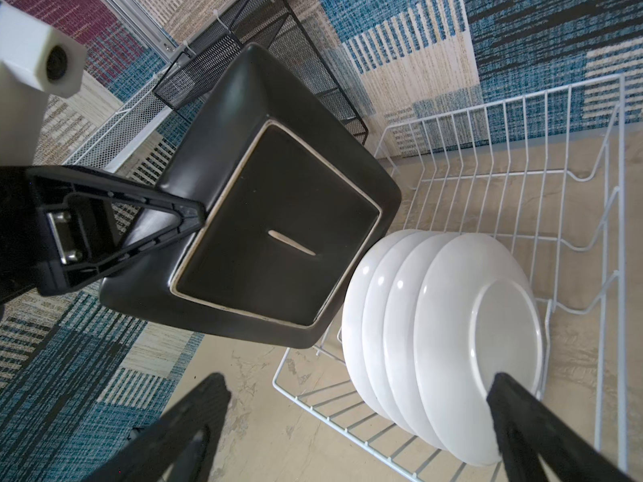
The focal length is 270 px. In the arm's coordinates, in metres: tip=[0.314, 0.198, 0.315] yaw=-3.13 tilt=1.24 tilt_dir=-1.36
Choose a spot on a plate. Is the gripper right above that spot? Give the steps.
Plate: at (477, 325)
Where the gripper would land: (475, 447)
Offset right in the picture ≈ 0.031 m
Offset up in the picture ≈ 0.073 m
Picture right, in the arm's axes = (cos(yaw), sin(yaw)) = (cos(-3.13), sin(-3.13)) = (-1.000, -0.012)
Picture up, in the arm's axes = (-sin(yaw), cos(yaw)) = (0.012, -1.000)
Move = offset right · picture right + offset up · picture up = 0.031 · (-1.000, -0.012) + 0.073 · (0.012, -1.000) = (-0.030, -0.073) m
New position = tip + move = (0.314, 0.198) + (-0.030, -0.073) = (0.284, 0.125) m
Distance to move = √((-0.030)² + (-0.073)²) = 0.079 m
Lined up (within 0.02 m)? 0.079 ≥ 0.02, so no
